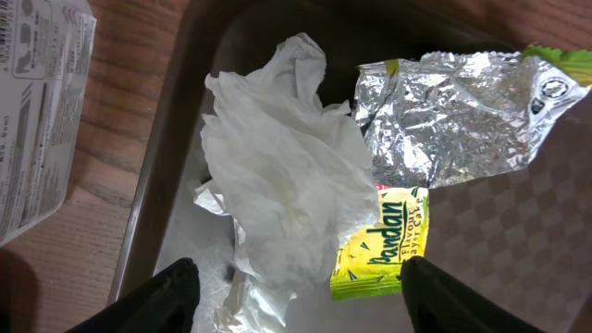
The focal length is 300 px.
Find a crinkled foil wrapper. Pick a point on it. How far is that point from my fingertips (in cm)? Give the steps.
Where the fingertips would meet: pixel (295, 273), depth ~ 9.5 cm
Crinkled foil wrapper: pixel (457, 114), depth ~ 13.8 cm
Forward = object depth - fingertip depth = 13.8 - 9.5 = 4.3 cm
Right of the fingertips ~ 7.4 cm
Down from the fingertips ~ -5.8 cm
Straight-line distance = sqrt(forward**2 + right**2 + down**2) = sqrt(4.3**2 + 7.4**2 + (-5.8)**2) = 10.3 cm
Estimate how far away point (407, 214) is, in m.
0.162
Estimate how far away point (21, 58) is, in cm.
9.9
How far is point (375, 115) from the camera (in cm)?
13.7
